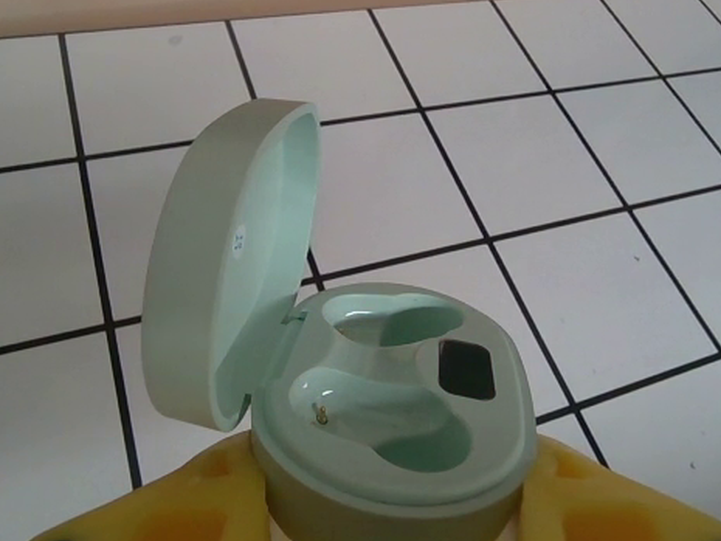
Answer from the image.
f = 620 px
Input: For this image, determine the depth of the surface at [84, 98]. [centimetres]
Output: 34.4 centimetres
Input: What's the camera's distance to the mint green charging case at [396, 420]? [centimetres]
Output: 8.7 centimetres
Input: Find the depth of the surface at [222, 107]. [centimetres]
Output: 35.7 centimetres
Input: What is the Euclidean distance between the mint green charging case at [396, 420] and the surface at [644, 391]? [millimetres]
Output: 265 millimetres
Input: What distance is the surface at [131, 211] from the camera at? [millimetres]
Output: 312 millimetres
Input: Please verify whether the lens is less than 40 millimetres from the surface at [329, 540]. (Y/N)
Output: N
